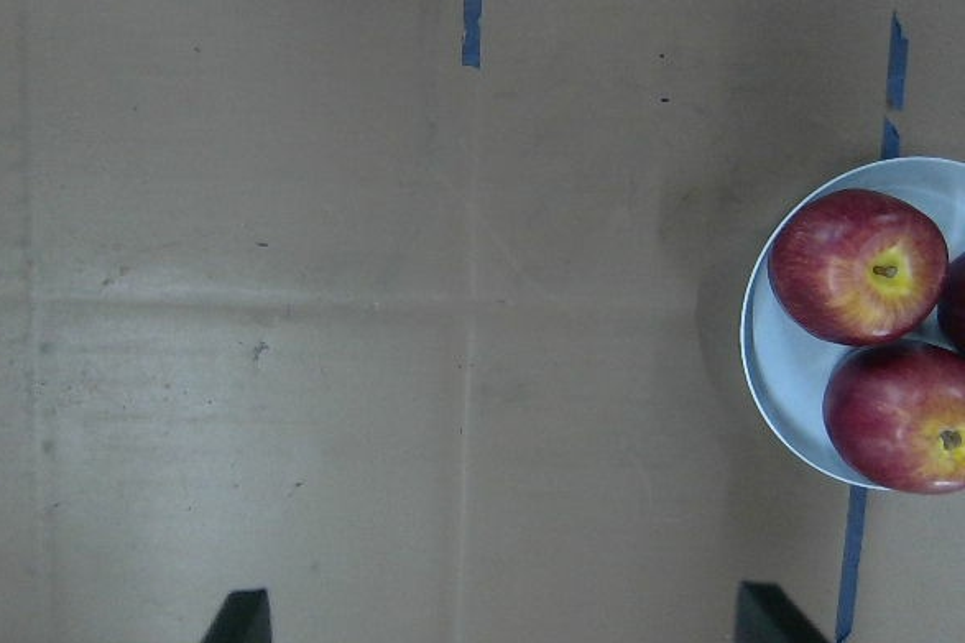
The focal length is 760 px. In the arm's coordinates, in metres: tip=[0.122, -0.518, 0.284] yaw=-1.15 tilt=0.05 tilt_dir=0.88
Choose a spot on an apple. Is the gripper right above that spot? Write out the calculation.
Apple: pixel (857, 263)
Spot straight below the gripper: (475, 406)
Gap right in the picture ≈ 0.180 m
Gap up in the picture ≈ 0.077 m
Picture right, in the arm's axes = (cos(yaw), sin(yaw)) = (cos(-1.15), sin(-1.15)) = (0.408, -0.913)
Picture up, in the arm's axes = (-sin(yaw), cos(yaw)) = (0.913, 0.408)
Move = gap right × picture right + gap up × picture up = 0.180 × (0.408, -0.913) + 0.077 × (0.913, 0.408) = (0.144, -0.133) m
New position = tip + move = (0.122, -0.518) + (0.144, -0.133) = (0.266, -0.651) m
Length of the move = √(0.144² + (-0.133)²) = 0.196 m
Lined up (within 0.02 m)? 0.196 ≥ 0.02, so no
